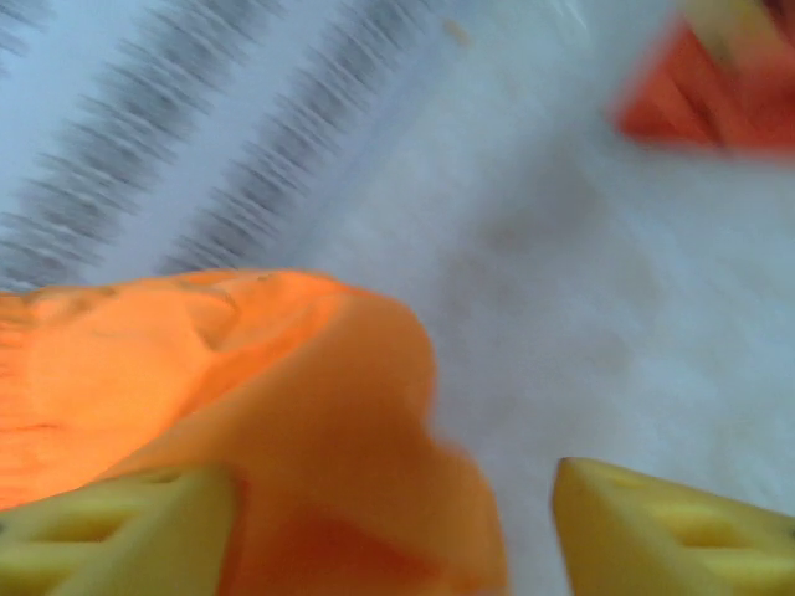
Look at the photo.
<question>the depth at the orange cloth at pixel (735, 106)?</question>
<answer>28.1 cm</answer>
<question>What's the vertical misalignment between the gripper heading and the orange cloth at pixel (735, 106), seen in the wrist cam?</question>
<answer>up 5.1 cm</answer>
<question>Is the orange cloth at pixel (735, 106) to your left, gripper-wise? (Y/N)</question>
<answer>N</answer>
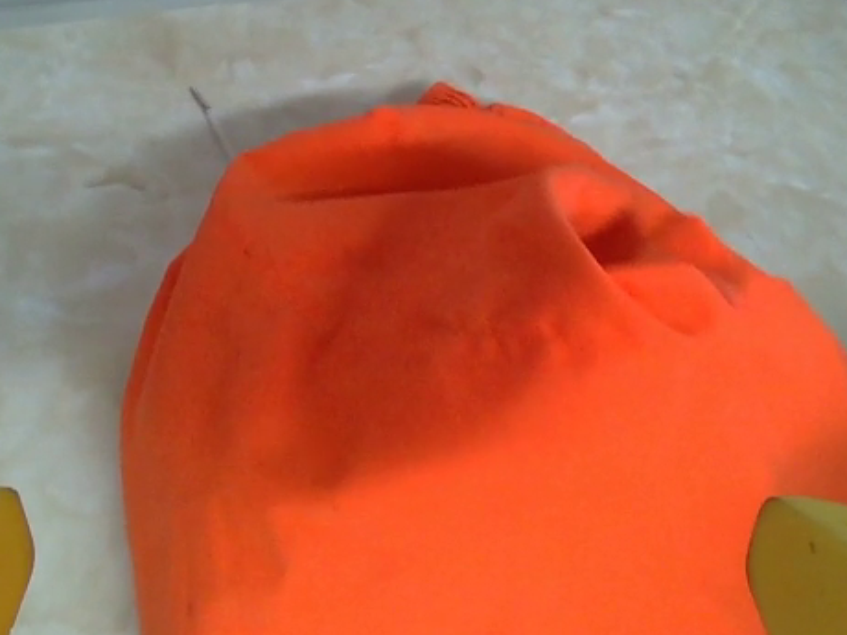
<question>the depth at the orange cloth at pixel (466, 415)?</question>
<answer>20.8 cm</answer>
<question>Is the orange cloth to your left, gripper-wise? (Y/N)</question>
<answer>N</answer>
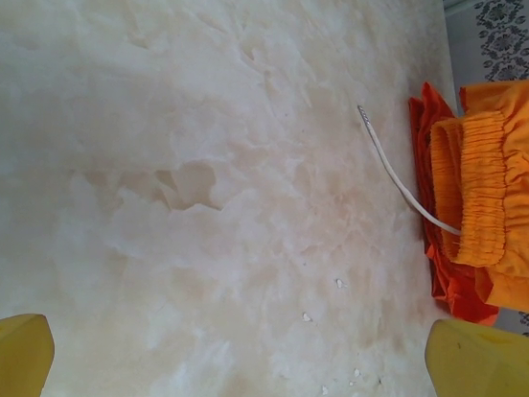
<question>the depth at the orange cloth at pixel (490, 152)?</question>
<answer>37.6 cm</answer>
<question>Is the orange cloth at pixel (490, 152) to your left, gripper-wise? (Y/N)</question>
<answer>N</answer>
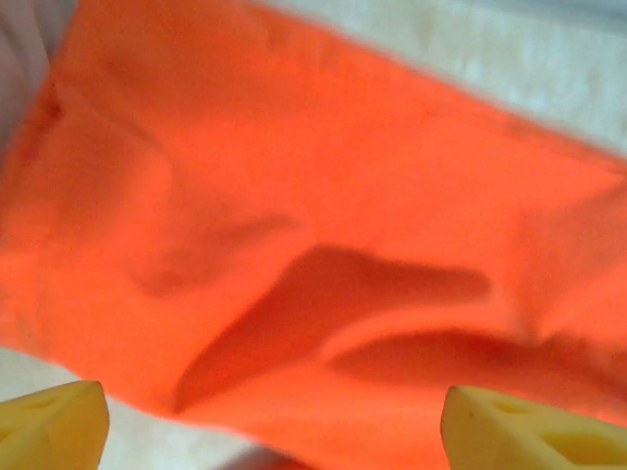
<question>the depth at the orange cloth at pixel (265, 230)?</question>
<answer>24.8 cm</answer>
